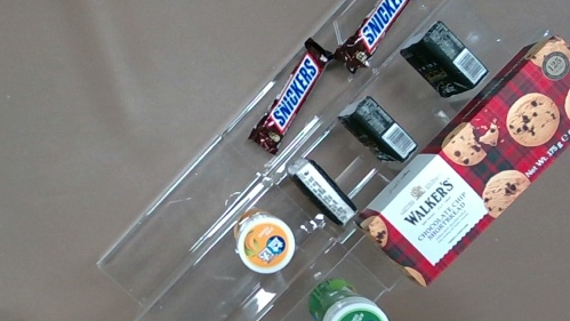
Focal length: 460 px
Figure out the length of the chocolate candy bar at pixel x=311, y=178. 7.7 centimetres
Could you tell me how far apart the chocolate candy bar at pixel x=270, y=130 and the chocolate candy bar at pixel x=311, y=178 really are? 10.7 centimetres
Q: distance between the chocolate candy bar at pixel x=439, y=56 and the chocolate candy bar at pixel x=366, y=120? 9.1 centimetres
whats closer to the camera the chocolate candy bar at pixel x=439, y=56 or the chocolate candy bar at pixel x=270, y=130 The chocolate candy bar at pixel x=439, y=56
